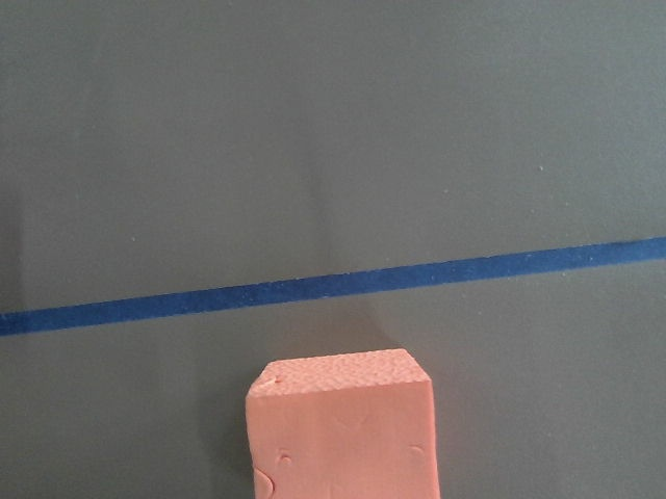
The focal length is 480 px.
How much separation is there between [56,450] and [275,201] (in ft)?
0.47

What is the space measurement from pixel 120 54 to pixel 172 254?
92 mm

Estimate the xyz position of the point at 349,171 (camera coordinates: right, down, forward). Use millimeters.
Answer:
(7, -35, 209)

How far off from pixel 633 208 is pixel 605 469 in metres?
0.11

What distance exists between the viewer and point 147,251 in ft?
0.69

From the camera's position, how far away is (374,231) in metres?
0.21

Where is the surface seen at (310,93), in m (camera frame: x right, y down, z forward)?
(-0.010, -0.069, 0.211)

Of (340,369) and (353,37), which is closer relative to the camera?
(340,369)

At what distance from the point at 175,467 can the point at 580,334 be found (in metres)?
0.18

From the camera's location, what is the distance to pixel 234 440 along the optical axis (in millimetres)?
205

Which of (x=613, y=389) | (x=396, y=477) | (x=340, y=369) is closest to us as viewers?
(x=396, y=477)

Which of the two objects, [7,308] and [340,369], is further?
[7,308]

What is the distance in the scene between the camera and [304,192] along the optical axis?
209 millimetres

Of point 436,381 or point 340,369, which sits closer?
point 340,369

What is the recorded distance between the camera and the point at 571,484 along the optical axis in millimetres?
201

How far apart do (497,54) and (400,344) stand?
0.13 metres

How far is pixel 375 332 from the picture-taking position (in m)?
0.21

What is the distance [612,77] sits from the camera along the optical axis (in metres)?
0.21

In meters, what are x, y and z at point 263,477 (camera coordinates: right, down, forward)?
(-0.021, 0.069, 0.148)

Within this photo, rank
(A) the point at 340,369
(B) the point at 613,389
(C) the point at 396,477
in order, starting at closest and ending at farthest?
1. (C) the point at 396,477
2. (A) the point at 340,369
3. (B) the point at 613,389

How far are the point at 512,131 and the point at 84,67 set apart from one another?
19.0 centimetres

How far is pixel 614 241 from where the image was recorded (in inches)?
8.10

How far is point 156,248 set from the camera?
210 millimetres
